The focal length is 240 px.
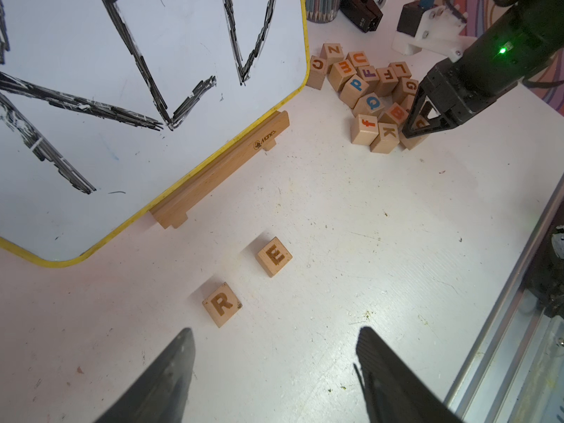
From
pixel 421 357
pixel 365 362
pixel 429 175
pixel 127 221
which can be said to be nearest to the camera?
pixel 365 362

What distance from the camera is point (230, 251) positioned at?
0.948 feet

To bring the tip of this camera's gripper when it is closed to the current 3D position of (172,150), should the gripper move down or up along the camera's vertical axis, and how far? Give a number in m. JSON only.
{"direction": "up", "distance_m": 0.105}

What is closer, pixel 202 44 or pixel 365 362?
pixel 365 362

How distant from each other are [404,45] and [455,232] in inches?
9.88

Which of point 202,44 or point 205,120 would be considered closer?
point 202,44

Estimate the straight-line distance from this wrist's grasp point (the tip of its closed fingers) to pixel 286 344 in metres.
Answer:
0.19

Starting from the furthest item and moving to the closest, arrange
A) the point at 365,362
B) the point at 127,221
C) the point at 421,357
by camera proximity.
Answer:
the point at 421,357
the point at 127,221
the point at 365,362

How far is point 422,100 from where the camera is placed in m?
0.31

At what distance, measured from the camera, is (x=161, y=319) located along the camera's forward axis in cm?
25.5

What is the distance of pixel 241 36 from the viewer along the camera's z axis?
0.23 m

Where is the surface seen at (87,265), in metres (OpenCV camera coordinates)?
(-0.217, 0.057, 0.258)

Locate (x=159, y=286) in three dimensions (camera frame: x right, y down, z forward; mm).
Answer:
(-139, 79, 264)

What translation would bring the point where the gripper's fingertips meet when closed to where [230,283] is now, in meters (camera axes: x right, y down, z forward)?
(-0.059, 0.030, 0.182)

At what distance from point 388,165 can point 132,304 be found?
1.244 feet

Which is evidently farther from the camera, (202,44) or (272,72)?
(272,72)

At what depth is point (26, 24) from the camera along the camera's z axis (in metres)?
0.13

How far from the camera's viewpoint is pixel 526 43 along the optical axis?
22.0cm

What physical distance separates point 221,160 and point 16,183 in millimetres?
162

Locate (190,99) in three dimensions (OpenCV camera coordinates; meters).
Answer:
(-0.087, -0.100, 0.220)

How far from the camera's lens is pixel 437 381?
0.28 meters

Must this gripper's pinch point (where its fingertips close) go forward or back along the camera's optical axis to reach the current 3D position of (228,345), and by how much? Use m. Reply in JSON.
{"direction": "forward", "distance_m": 0.161}

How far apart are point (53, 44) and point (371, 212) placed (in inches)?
13.60

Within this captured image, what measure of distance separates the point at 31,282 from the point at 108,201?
5.52 inches

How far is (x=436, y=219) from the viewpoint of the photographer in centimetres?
34.9

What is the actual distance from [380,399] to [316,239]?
23.1cm

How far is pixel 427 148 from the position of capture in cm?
38.8
